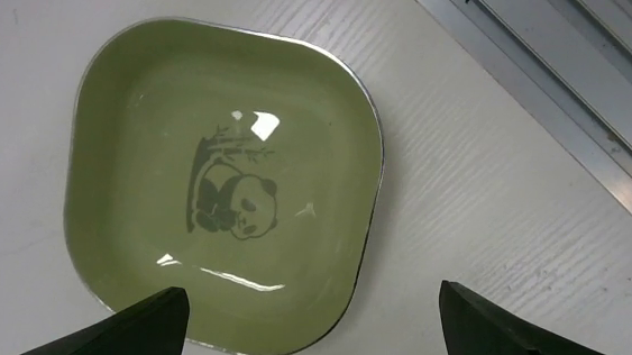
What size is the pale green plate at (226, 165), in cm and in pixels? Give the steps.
Real size ≈ 14.2 cm
Opposite edges: (72, 154), (370, 220)
Size in pixels = √((370 − 72)² + (220 − 154)²) = 305 px
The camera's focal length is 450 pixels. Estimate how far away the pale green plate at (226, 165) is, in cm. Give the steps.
Distance from the camera = focal length × real size / size in pixels = 450 × 14.2 / 305 = 21.0 cm
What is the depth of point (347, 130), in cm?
20.5
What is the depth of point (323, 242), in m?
0.224
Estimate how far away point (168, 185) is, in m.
0.234
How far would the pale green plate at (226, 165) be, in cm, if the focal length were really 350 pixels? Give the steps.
Distance from the camera = focal length × real size / size in pixels = 350 × 14.2 / 305 = 16.3 cm
